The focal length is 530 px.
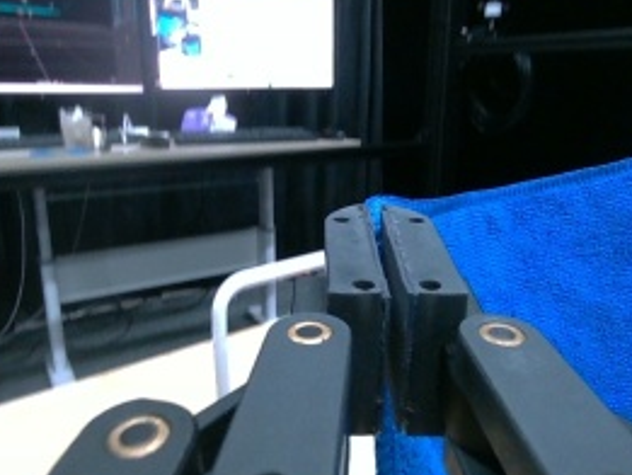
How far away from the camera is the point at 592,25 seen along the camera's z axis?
1.247 meters

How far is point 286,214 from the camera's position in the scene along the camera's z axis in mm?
2425

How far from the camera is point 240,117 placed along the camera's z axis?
185.5cm

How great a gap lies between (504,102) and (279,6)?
786 millimetres

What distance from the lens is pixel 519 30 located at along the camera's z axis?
141.6 cm

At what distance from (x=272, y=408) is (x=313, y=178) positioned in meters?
2.406

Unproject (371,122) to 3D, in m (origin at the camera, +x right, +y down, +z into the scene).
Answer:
(0.278, -0.574, 2.603)

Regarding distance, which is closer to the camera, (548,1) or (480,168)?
(548,1)

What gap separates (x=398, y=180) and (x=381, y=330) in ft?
5.967

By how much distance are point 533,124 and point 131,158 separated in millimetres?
1059

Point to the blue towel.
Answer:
(608, 282)

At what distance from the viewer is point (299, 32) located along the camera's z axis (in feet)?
5.718

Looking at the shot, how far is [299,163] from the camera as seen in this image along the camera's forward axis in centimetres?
136.9

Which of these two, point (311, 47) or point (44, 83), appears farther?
point (311, 47)

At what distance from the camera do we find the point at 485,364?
0.066 m

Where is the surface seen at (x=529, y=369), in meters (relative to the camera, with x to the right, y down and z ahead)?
(0.026, 0.016, 0.065)

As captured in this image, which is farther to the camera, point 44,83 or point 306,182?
point 306,182

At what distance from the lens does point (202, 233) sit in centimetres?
223.5
